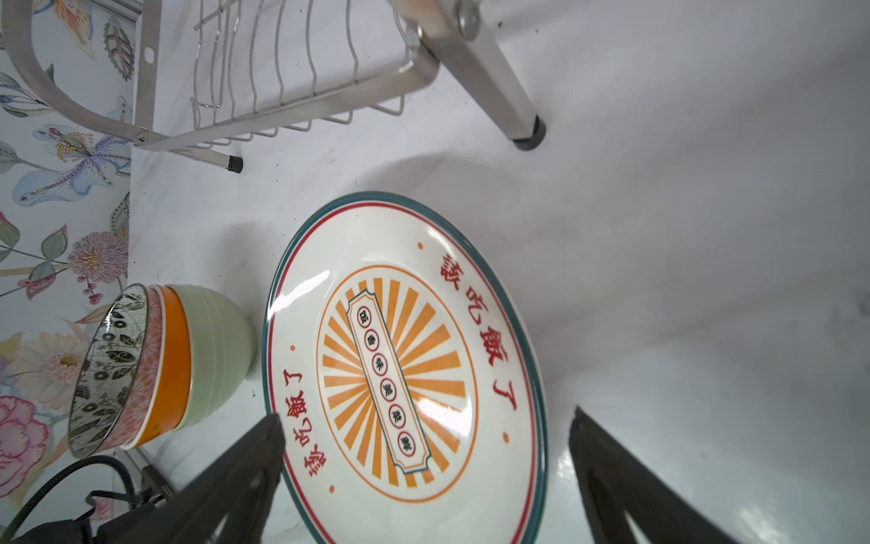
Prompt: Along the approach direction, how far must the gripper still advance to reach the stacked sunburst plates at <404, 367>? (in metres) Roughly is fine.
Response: 0.06 metres

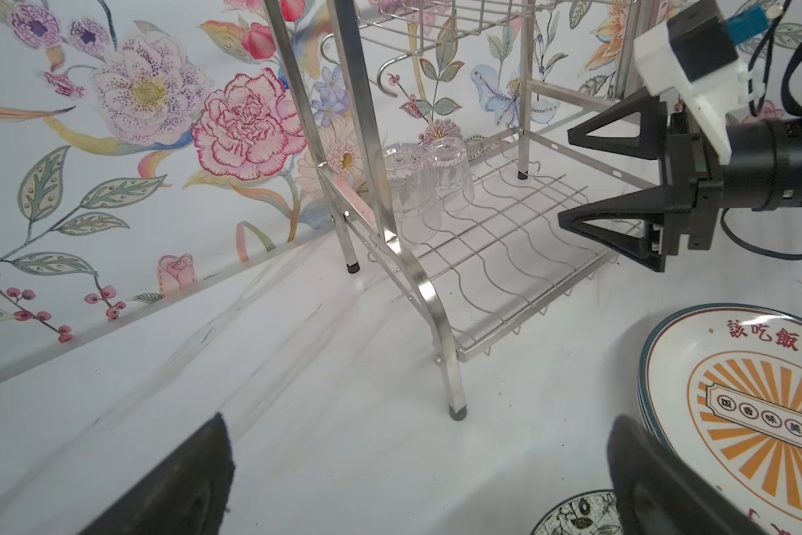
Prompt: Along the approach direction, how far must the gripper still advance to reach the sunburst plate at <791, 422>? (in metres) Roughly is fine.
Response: 0.13 metres

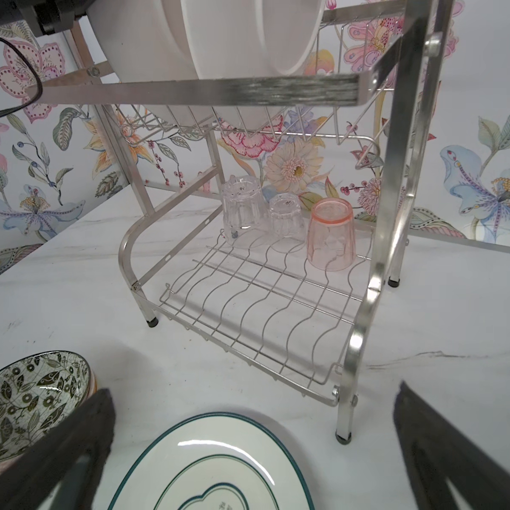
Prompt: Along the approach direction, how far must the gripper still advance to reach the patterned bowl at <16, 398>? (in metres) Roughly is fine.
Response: 0.15 metres

